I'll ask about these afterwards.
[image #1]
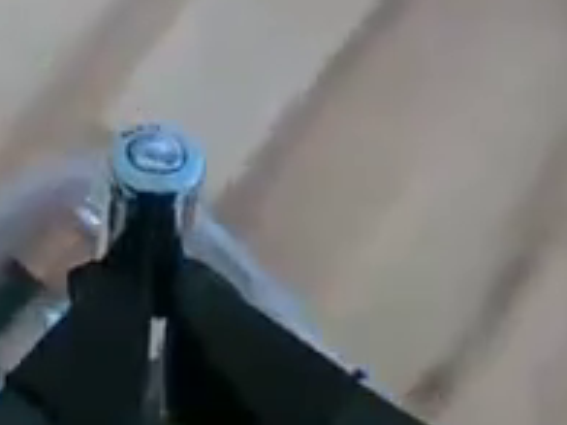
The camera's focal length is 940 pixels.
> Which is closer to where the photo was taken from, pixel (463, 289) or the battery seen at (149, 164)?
The battery seen at (149, 164).
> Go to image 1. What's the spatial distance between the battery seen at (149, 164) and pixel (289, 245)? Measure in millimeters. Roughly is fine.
About 179 millimeters.
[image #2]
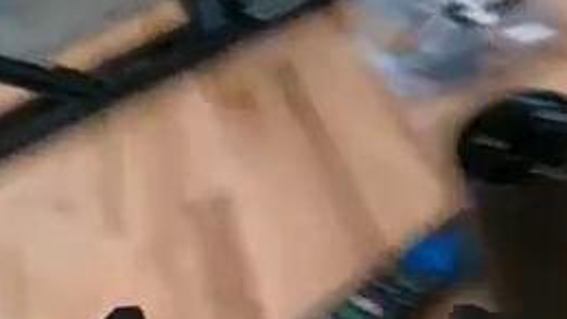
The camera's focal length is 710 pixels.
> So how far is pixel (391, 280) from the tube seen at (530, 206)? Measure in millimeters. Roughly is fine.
About 245 millimeters.
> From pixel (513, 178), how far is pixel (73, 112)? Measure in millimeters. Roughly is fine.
About 605 millimeters.
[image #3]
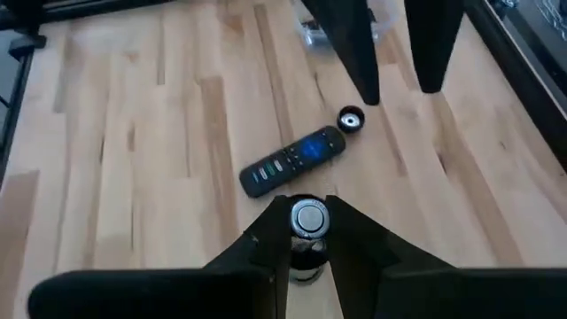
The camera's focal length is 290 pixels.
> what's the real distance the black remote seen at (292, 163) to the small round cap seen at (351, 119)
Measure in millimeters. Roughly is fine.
About 99 millimeters.
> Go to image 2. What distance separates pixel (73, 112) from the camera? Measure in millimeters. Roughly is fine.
About 717 millimeters.
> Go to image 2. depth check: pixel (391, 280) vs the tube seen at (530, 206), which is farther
Pixel (391, 280).
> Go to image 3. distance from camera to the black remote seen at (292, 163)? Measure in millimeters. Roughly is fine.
About 350 millimeters.
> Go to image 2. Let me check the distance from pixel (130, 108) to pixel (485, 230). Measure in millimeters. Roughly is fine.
About 576 millimeters.
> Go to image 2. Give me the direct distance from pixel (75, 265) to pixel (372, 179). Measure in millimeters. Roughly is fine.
About 249 millimeters.
